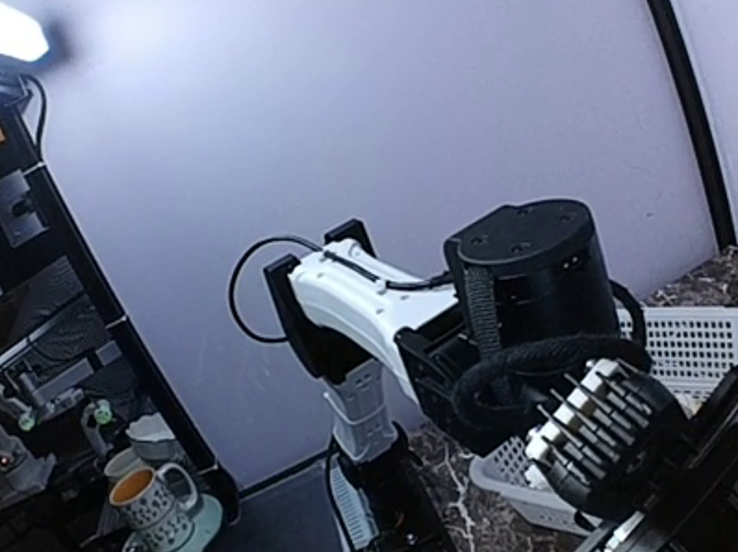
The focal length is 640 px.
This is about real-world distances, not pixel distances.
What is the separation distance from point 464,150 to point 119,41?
0.533 metres

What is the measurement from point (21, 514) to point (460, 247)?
144.6 cm

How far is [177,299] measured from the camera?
2.979 ft

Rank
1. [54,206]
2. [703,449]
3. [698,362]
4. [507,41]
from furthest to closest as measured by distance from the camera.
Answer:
1. [507,41]
2. [54,206]
3. [698,362]
4. [703,449]

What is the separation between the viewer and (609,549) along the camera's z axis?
0.624 feet

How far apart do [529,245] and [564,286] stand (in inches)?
0.81

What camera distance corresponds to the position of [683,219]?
1.082 m

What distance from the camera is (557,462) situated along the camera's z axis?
5.80 inches

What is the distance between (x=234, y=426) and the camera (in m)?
0.980

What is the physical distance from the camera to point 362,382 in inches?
24.10

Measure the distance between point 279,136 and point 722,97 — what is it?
742mm

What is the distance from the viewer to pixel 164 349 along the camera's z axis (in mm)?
923

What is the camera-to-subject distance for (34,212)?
36.08 inches

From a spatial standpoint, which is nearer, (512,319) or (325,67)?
(512,319)

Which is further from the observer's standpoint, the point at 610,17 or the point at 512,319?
the point at 610,17

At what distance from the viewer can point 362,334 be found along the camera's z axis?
44.5 cm

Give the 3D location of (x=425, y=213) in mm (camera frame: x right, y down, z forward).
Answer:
(86, -94, 963)

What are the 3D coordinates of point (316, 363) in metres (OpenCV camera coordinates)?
(-0.046, 0.077, 0.551)

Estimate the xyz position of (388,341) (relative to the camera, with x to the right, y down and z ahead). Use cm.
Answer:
(1.2, 4.0, 38.7)

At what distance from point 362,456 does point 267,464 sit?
34.3 cm

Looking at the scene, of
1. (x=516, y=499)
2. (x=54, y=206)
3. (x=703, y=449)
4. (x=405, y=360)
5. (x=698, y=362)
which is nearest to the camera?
(x=703, y=449)

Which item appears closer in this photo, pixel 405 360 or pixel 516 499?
pixel 405 360

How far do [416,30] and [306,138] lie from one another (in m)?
0.228
